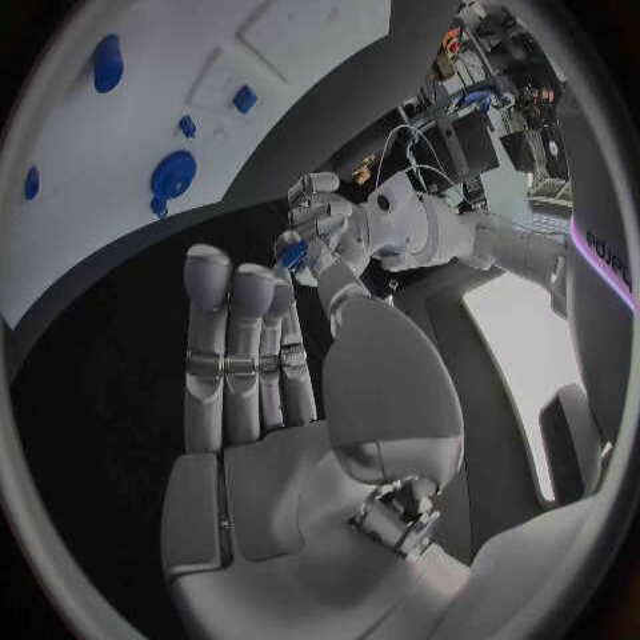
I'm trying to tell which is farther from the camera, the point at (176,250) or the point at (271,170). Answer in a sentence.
The point at (176,250) is the more distant one.
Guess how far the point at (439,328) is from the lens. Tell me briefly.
Looks like 2065 millimeters.
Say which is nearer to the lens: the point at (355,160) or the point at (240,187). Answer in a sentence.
It looks like the point at (240,187) is nearer.
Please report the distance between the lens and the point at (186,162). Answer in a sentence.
I'd say 143 millimeters.
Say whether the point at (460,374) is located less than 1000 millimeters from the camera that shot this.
no
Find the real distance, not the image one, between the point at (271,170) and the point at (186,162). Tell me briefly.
Estimated: 282 millimeters.
